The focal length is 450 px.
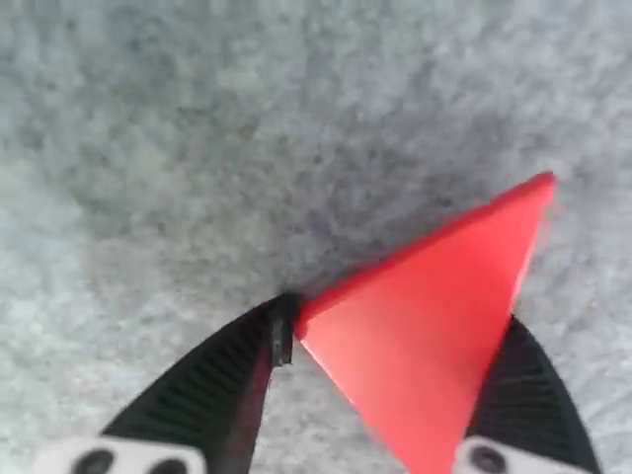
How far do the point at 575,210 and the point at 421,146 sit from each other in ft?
0.132

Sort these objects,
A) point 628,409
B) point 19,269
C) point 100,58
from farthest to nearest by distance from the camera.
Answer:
point 628,409
point 19,269
point 100,58

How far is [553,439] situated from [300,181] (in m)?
0.069

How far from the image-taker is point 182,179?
0.101 metres

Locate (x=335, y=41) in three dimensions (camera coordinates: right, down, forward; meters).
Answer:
(0.005, -0.037, 0.087)

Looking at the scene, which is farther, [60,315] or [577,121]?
[60,315]

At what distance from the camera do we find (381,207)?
10.4cm

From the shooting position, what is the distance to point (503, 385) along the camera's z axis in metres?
0.091

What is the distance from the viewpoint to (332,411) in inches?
5.39

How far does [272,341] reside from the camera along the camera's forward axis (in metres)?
0.111

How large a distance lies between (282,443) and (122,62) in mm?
120

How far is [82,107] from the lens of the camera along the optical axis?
9.3 cm

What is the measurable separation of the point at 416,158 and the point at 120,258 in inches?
2.93

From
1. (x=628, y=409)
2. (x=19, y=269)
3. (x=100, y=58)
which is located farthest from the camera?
(x=628, y=409)

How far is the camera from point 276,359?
11.3 centimetres

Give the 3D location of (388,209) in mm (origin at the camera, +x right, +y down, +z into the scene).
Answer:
(18, -5, 104)

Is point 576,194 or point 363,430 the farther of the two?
point 363,430

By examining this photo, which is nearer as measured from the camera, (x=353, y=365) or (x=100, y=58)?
(x=100, y=58)

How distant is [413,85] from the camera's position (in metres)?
0.091

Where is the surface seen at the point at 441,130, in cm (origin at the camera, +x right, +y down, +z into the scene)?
(2.8, -2.1, 9.5)

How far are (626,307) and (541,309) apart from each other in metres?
0.022

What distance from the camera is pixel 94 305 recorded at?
0.388 ft

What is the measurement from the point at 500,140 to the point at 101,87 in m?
0.084
